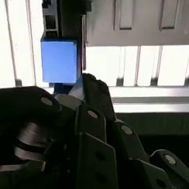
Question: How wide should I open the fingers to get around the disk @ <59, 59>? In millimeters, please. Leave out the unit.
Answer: 21

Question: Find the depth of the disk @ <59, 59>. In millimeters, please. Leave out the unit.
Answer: 179

